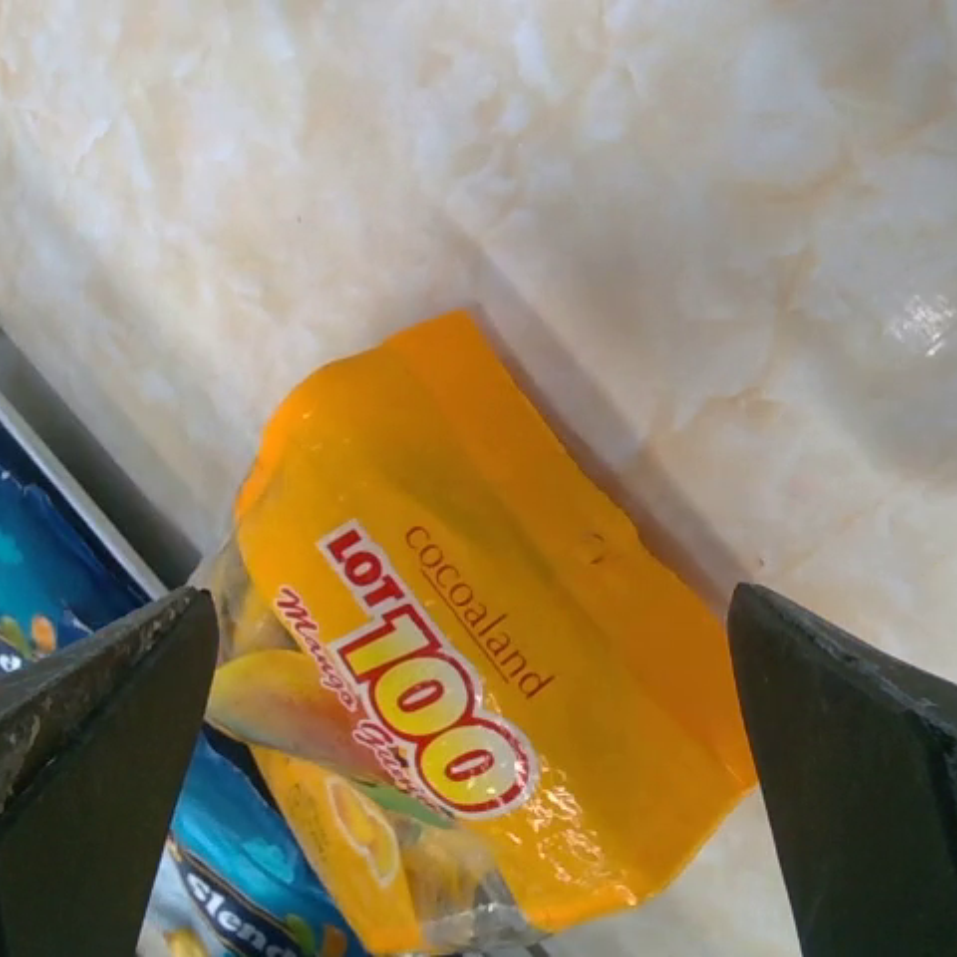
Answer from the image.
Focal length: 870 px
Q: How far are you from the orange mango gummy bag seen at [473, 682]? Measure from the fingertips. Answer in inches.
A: Around 1.5 inches to the orange mango gummy bag seen at [473, 682].
